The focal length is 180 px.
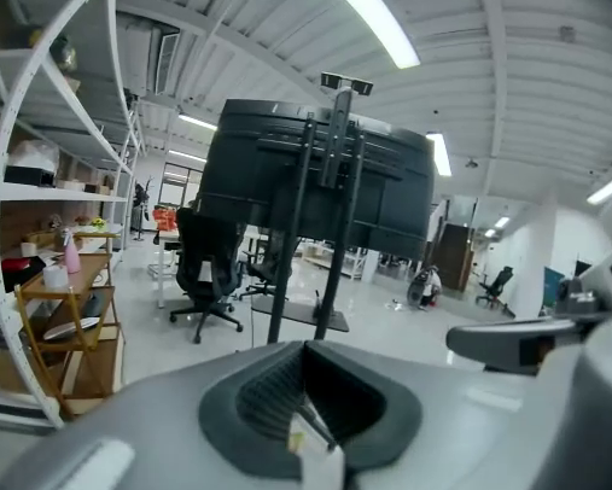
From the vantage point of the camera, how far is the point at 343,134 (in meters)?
0.715

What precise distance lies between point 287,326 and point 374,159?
1.682 meters

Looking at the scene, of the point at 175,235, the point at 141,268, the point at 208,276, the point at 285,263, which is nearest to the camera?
the point at 285,263

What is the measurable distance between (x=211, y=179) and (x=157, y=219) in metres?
1.172

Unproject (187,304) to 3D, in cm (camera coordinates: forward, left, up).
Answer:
(168.0, 126.9, -64.1)

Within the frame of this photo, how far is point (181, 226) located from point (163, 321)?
0.931m

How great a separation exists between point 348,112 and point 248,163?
515 mm

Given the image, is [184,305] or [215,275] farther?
[184,305]

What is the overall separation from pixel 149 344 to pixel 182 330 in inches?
12.61

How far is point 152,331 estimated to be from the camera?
113.4 cm

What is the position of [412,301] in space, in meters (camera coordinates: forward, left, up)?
(2.669, -1.731, -0.899)

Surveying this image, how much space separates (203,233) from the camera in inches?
47.37

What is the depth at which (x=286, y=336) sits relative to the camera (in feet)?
5.282

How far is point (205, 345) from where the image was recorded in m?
1.202

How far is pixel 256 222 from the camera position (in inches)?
31.24

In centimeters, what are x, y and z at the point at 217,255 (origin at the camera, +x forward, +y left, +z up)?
(128.3, 66.4, -7.5)

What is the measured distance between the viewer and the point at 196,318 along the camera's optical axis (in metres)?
1.509

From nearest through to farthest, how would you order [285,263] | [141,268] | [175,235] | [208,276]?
1. [285,263]
2. [208,276]
3. [175,235]
4. [141,268]

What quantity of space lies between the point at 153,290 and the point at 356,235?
2.304 m

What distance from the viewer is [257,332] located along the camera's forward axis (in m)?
1.559

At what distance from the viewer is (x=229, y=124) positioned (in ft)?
2.647

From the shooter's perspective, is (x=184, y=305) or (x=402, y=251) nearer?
(x=402, y=251)

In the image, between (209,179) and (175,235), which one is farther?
(175,235)
